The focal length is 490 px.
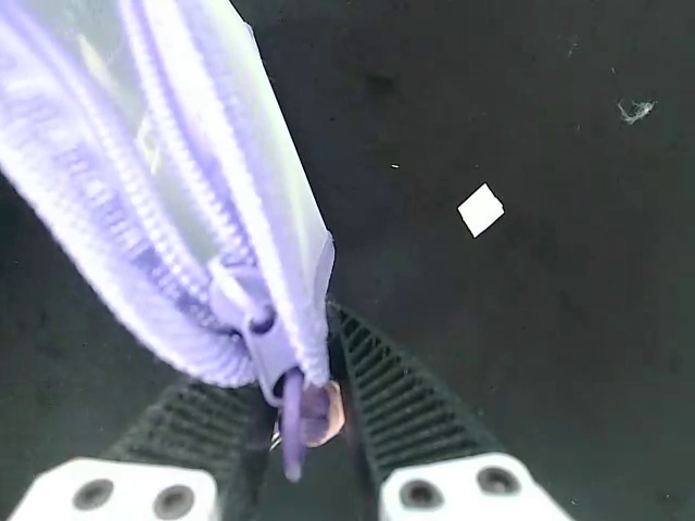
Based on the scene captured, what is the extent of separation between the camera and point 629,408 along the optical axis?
0.319 metres

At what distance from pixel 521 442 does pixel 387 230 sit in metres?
0.161

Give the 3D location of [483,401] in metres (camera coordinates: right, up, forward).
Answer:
(0.088, -0.090, 0.305)

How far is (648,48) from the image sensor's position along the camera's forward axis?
291 mm

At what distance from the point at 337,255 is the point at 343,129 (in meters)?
0.071

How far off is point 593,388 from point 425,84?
0.709ft

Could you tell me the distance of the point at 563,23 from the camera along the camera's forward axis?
0.283 m

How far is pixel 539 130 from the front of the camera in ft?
0.956

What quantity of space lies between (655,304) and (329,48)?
0.253 meters

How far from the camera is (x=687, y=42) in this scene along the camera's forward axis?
0.961 feet

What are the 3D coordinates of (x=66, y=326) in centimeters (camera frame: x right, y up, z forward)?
(-14.6, -3.8, 26.3)

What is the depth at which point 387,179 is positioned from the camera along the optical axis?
0.282 meters

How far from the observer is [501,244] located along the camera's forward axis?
0.974 feet

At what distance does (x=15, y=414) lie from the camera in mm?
263

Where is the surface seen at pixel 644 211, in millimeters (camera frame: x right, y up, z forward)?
(186, 27, 303)

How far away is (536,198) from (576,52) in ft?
0.281

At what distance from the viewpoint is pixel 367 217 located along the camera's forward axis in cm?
28.3

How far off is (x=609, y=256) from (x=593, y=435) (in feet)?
0.380
